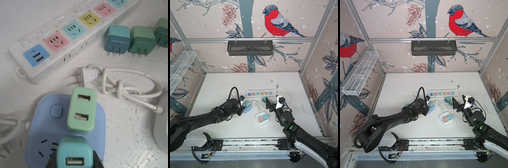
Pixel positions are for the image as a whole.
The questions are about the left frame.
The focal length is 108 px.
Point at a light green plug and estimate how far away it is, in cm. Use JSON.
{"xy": [81, 110], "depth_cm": 10.5}
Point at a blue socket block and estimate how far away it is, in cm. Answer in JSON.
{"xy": [40, 130], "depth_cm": 13.6}
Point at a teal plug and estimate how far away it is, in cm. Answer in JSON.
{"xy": [74, 166], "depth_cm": 7.4}
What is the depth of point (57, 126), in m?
0.137
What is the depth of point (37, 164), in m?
0.123
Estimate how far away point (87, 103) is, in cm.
10.7
